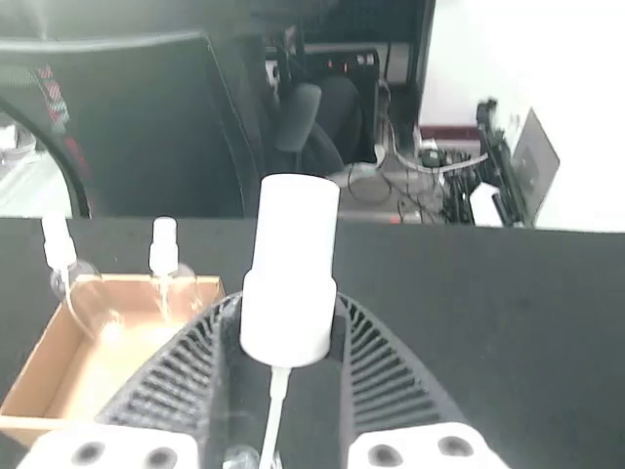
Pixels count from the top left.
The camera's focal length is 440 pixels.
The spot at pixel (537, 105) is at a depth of 118.1 cm.
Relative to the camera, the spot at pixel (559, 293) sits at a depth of 43.7 cm.
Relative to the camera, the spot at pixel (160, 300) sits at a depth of 45.3 cm.
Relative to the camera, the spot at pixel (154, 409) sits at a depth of 8.5 cm.
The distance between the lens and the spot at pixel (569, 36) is 98.8 cm.
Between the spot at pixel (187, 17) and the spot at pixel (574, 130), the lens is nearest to the spot at pixel (187, 17).
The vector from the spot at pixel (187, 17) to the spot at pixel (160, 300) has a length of 40.6 cm.
